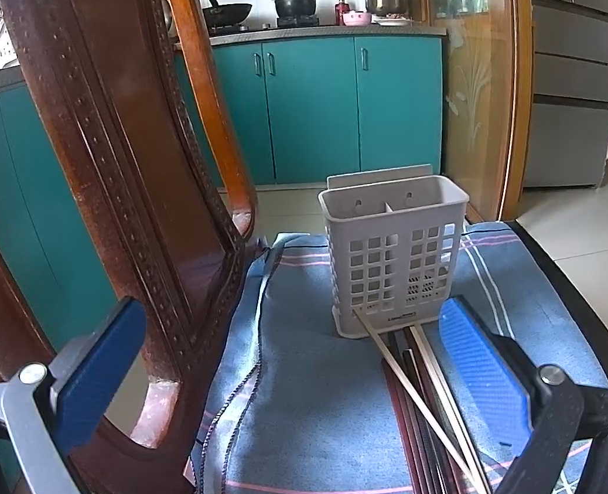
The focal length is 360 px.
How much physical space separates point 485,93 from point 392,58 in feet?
1.468

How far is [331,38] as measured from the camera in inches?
54.60

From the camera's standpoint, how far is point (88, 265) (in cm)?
85.3

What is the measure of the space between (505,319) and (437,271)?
0.387 ft

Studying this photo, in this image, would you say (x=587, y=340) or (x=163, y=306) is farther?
(x=587, y=340)

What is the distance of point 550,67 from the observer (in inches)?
48.52

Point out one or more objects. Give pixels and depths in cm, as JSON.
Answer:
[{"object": "grey slotted utensil holder", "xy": [393, 258], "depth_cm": 34.2}, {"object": "blue striped cloth", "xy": [307, 407], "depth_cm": 31.5}]

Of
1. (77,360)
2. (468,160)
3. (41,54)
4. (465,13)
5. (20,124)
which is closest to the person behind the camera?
(77,360)

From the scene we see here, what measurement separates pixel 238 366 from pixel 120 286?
18.2 centimetres

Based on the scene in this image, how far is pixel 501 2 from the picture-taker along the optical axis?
0.907 meters

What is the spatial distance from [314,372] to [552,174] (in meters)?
1.772

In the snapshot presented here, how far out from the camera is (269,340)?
390 millimetres

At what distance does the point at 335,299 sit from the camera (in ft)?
1.255

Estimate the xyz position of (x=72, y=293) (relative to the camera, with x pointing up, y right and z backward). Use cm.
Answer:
(-13.5, -58.0, -77.7)

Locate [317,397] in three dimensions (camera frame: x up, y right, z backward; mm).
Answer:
(-144, 14, -325)

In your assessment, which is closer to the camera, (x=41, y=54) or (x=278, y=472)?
(x=41, y=54)

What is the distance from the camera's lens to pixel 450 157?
1642 millimetres

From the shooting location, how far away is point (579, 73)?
1.215 metres
